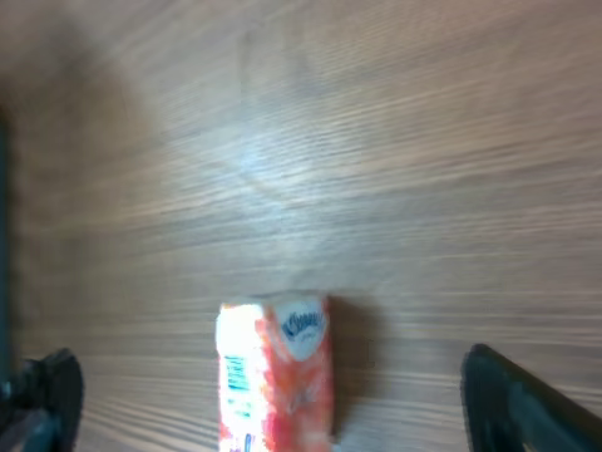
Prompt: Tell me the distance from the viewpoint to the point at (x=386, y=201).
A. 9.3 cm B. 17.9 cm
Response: B

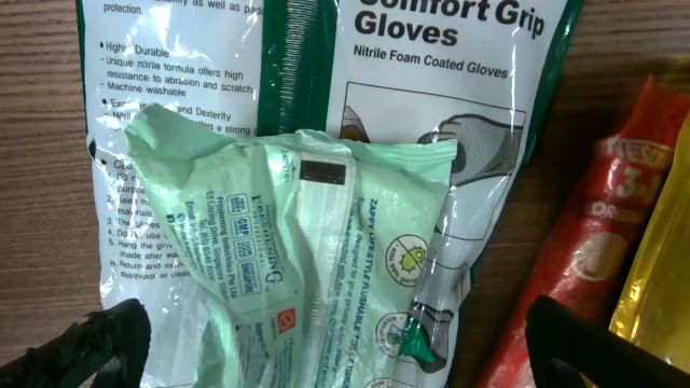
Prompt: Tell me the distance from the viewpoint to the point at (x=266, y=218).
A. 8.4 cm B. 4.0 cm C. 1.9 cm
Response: A

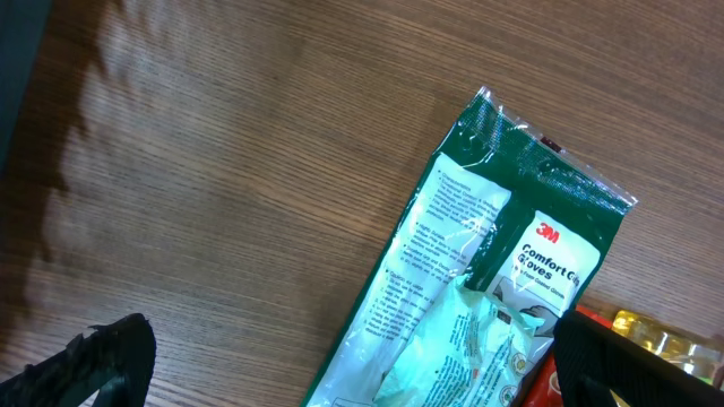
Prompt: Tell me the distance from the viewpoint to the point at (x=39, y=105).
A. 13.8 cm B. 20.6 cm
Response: B

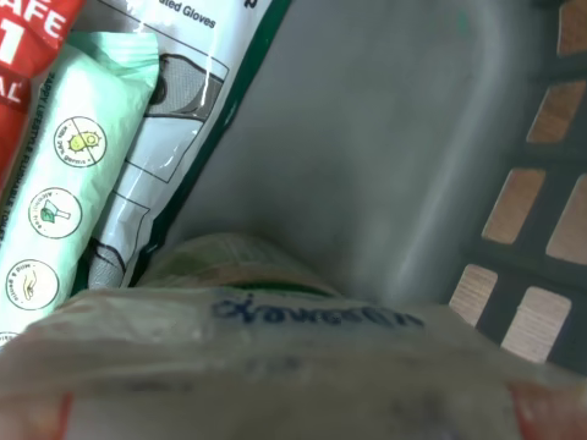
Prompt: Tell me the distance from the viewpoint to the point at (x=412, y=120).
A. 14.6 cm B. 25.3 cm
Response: A

